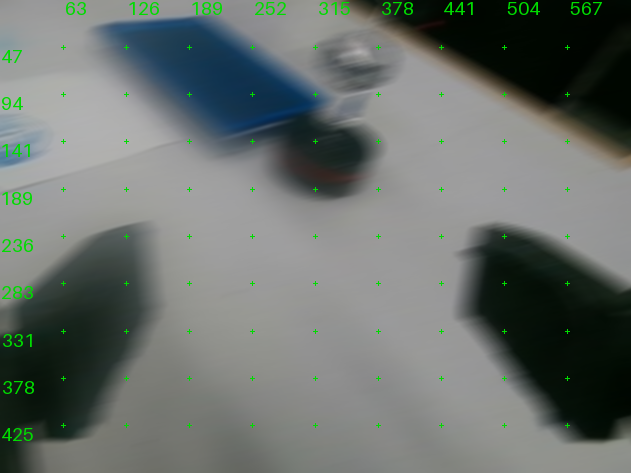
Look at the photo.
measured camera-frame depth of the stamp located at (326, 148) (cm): 22.3
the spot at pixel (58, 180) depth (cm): 18.3
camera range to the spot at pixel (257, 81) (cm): 27.5
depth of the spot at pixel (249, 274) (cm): 18.0
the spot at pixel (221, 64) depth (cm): 27.9
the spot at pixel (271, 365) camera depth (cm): 15.3
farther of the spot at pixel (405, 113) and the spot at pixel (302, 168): spot at pixel (405, 113)
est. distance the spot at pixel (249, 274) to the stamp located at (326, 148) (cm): 8.2
